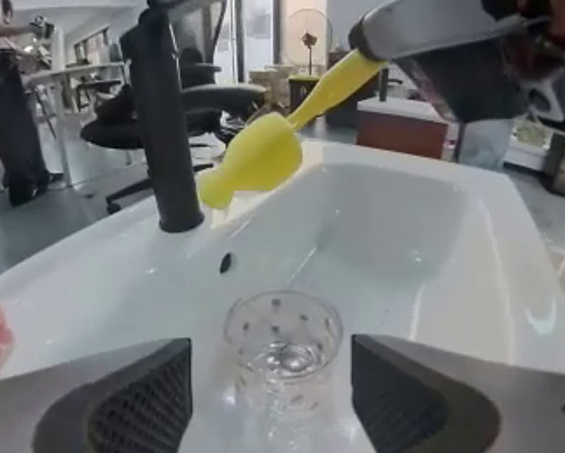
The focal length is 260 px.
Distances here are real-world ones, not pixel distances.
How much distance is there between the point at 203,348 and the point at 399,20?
0.909 feet

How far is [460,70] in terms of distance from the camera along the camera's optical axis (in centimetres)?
11.8

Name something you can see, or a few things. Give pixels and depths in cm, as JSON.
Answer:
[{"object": "faucet", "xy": [167, 116], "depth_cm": 18.9}, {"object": "yellow brush", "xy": [252, 158], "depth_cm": 11.9}]

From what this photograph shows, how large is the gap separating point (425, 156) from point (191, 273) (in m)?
1.188

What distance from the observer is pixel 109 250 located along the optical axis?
0.685 ft

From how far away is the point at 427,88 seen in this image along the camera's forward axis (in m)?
0.137

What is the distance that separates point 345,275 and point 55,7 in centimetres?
620.9

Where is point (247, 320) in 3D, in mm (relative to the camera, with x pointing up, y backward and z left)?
(-89, -237, 32)

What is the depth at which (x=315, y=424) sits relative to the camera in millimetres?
208

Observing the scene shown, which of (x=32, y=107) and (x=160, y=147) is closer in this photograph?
(x=160, y=147)

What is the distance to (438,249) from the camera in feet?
1.107

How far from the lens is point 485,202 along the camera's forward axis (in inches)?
12.08

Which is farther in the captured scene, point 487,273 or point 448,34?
point 487,273

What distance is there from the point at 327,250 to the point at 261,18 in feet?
15.405

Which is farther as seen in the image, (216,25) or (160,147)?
(216,25)

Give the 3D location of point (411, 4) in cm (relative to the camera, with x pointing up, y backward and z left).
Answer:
(9.5, -8.5, -5.8)

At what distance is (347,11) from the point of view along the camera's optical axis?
8.726 ft

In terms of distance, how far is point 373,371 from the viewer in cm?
9.5
